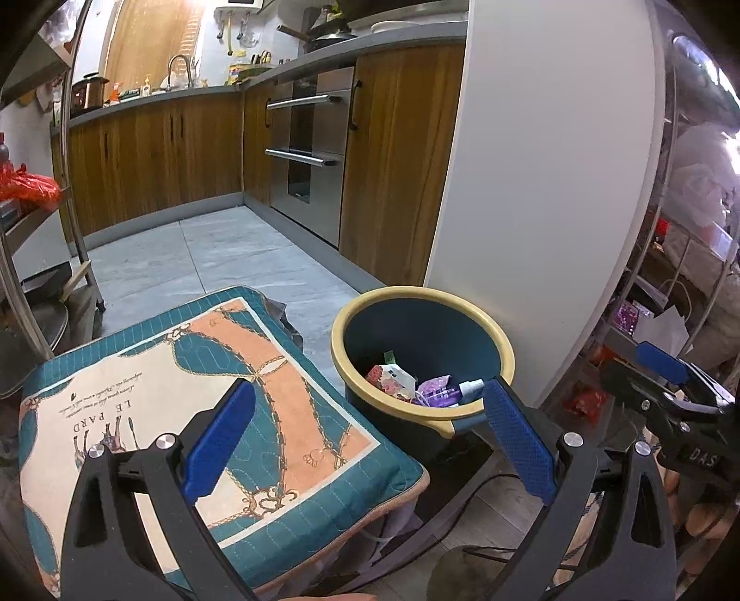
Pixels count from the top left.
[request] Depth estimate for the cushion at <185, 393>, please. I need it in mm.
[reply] Somewhere near 290 millimetres.
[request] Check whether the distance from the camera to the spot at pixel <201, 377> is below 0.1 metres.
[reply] no
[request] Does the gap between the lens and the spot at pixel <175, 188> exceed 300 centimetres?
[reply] no
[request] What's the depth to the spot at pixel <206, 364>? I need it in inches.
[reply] 13.1 inches from the camera.
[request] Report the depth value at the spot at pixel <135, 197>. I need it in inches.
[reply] 43.5 inches or so.
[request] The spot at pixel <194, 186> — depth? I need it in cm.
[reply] Approximately 133.3 centimetres.
